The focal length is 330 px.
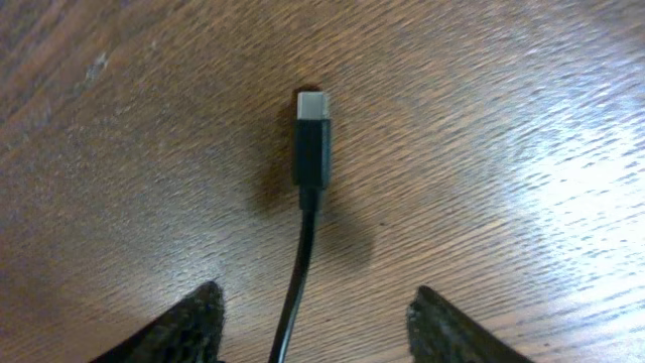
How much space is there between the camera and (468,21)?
0.267ft

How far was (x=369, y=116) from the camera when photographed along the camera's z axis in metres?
0.093

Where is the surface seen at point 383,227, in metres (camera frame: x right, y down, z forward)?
(0.021, 0.015, 0.108)

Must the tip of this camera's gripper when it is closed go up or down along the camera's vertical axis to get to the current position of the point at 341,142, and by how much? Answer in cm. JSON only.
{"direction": "up", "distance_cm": 4.6}

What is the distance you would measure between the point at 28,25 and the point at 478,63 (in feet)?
0.398

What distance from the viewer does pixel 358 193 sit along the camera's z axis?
10.3 centimetres

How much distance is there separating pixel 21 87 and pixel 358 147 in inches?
3.98

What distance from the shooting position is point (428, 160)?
9.7 centimetres

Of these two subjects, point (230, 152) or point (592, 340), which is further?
point (592, 340)

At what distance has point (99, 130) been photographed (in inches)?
3.94

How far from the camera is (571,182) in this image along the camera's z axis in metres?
0.097

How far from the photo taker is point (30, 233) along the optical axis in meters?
0.119

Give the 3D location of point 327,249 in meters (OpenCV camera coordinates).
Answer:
(0.003, 0.024, 0.113)

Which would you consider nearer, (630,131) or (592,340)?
(630,131)

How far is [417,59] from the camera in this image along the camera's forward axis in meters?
0.086

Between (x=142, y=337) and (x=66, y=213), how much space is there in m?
0.079

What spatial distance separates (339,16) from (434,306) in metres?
0.078

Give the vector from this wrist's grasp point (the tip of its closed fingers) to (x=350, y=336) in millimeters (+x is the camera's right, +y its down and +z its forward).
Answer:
(12, 27, 35)

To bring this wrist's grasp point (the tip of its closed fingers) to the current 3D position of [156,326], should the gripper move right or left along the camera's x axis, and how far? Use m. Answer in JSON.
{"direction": "left", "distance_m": 0.033}

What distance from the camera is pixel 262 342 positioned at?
0.135m

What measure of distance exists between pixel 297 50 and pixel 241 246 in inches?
2.66

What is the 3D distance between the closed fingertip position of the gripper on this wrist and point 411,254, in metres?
0.037

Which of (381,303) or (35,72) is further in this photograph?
(381,303)

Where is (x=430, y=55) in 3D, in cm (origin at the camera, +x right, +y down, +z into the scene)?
(2.9, -3.3, 8.5)
